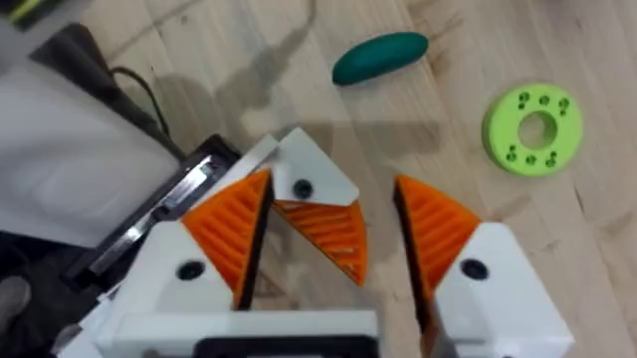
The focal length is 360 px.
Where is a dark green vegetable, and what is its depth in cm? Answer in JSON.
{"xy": [378, 58], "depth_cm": 32.3}
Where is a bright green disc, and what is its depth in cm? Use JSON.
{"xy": [531, 129], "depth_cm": 35.6}
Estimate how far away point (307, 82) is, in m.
0.355
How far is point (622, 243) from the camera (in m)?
0.371
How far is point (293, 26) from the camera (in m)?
0.350
